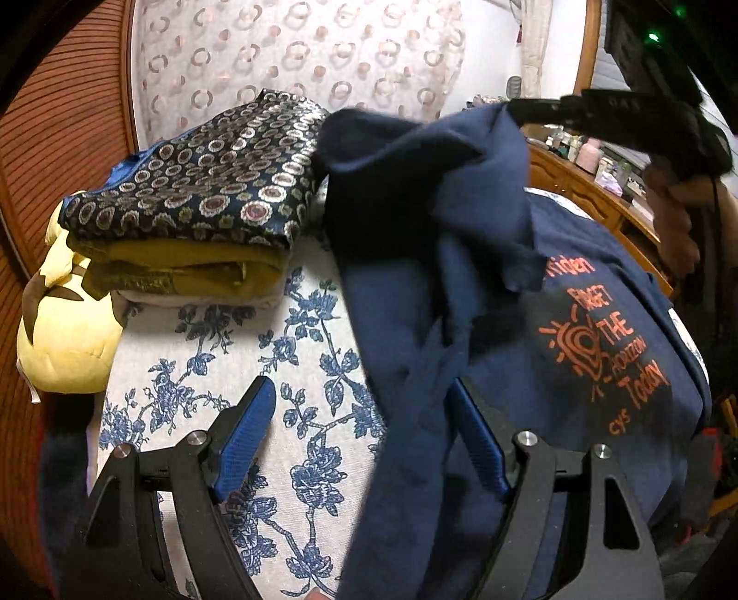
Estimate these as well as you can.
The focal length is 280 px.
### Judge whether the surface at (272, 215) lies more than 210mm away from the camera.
no

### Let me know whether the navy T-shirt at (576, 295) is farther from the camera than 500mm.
no

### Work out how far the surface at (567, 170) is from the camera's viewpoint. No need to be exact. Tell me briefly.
About 1046mm from the camera.

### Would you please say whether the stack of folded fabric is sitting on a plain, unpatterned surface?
No, the surface beneath it has a blue floral pattern.

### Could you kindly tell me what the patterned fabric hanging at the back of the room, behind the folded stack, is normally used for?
Covering a window

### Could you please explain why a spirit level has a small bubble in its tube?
The bubble rests between the marked lines when the surface is level, so it shows whether something is even.

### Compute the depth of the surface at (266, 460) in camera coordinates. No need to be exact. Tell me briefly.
About 111mm.

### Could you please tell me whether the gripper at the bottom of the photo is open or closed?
It is open.

